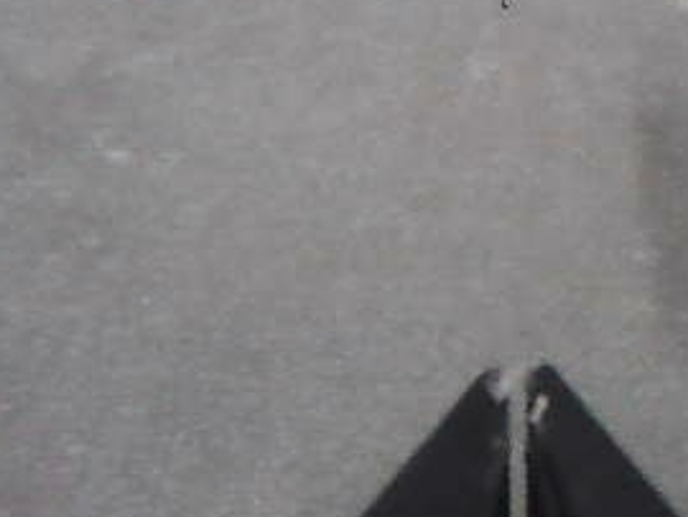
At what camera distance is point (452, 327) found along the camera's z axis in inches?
12.01

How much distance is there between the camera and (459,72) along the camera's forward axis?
409mm

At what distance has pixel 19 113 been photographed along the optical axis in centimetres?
39.6

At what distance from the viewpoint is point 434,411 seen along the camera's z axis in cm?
28.3

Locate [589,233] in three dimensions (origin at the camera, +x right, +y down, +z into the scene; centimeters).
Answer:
(7.1, -0.7, 33.3)

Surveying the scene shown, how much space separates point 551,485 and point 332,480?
17.6 cm

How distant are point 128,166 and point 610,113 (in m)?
0.158

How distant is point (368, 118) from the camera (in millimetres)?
386

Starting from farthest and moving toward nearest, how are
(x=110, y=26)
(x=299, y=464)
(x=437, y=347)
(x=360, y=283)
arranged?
1. (x=110, y=26)
2. (x=360, y=283)
3. (x=437, y=347)
4. (x=299, y=464)

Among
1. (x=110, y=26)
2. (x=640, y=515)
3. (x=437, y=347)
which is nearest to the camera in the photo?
(x=640, y=515)

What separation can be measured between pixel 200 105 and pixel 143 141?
0.026 m

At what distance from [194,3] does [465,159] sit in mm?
148

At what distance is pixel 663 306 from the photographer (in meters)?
0.307

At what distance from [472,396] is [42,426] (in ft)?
0.610

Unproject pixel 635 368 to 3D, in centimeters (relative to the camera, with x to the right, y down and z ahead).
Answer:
(7.3, 2.8, 29.0)

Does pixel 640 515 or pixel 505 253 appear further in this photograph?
pixel 505 253

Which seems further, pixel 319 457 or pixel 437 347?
pixel 437 347

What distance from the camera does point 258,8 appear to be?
451 millimetres

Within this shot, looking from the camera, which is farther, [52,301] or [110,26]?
[110,26]

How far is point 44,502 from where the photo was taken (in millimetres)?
270

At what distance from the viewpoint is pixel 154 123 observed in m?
0.388

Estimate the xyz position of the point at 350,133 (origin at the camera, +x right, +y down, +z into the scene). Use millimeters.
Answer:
(2, -41, 380)

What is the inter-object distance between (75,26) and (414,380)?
0.734ft
